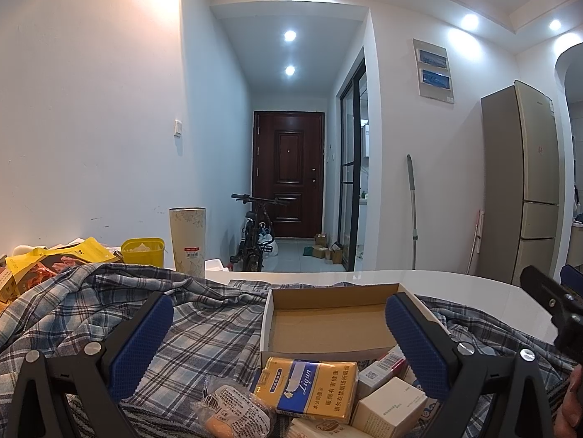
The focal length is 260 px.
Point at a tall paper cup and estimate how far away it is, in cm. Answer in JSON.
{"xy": [187, 221], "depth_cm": 50.0}
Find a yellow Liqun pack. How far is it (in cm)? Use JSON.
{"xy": [300, 388], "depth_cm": 18.3}
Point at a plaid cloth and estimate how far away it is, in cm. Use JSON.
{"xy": [212, 337], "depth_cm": 33.3}
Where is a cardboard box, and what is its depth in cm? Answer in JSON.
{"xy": [387, 414], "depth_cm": 14.2}
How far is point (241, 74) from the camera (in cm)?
289.2
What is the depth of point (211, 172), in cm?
206.6
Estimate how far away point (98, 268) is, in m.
0.315
